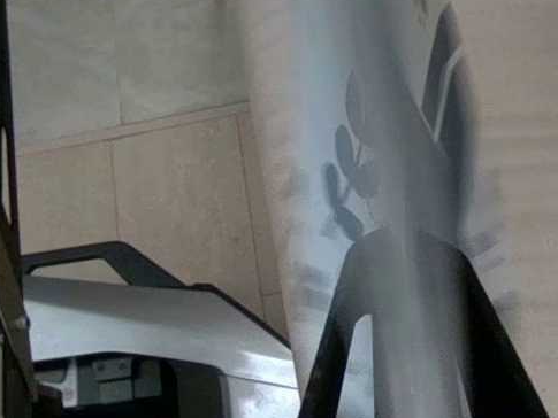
<question>Tell me if the surface at <161, 311> is beyond 420 mm from the camera. Reply YES or NO.</question>
<answer>YES</answer>
<question>distance from camera to the surface at <165, 153> (millimeters)? No need to be exact.</question>
<answer>About 1309 mm</answer>
<question>What depth would a depth sensor at the camera report for the surface at <218, 319> (millimeters)? No need to be exact.</question>
<answer>About 849 mm</answer>
<question>Along the viewing direction, how far away is the surface at <264, 402> (millimeters)? No need to be exact.</question>
<answer>About 801 mm</answer>
